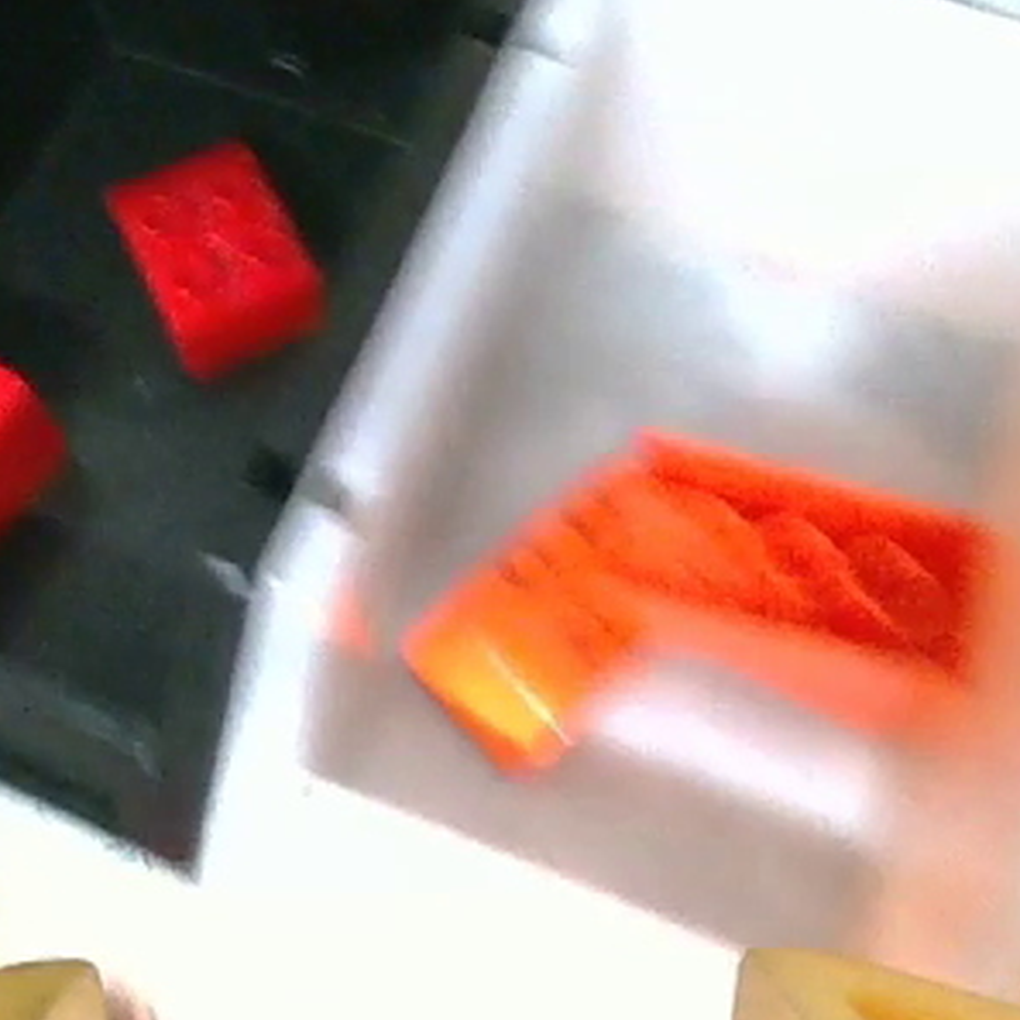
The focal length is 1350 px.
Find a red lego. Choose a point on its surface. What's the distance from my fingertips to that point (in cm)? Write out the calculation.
Where the fingertips would meet: at (422, 1018), depth ≈ 9.3 cm
Red lego: at (207, 231), depth ≈ 28.0 cm
Ahead = object depth - fingertip depth = 28.0 - 9.3 = 18.7 cm
Right of the fingertips ≈ -4.2 cm
Down from the fingertips ≈ -9.3 cm
Total distance = sqrt(ahead^2 + right^2 + down^2) = sqrt(18.7^2 + (-4.2)^2 + (-9.3)^2) = 21.3 cm
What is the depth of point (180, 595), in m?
0.272
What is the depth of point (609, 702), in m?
0.262
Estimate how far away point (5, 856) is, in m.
0.256
